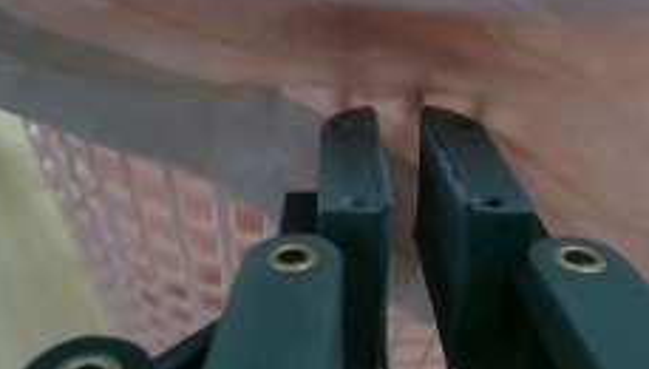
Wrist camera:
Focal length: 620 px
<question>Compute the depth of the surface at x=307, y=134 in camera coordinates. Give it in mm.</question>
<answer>Approximately 127 mm</answer>
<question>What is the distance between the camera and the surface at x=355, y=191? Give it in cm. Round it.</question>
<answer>Approximately 8 cm</answer>
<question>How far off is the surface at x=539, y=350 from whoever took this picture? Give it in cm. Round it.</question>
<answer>Approximately 7 cm</answer>
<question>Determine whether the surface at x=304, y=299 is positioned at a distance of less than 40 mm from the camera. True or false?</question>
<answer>False</answer>
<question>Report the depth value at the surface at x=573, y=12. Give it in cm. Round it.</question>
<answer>Approximately 10 cm</answer>
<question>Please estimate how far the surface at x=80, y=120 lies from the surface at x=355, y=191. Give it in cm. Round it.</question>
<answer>Approximately 7 cm</answer>
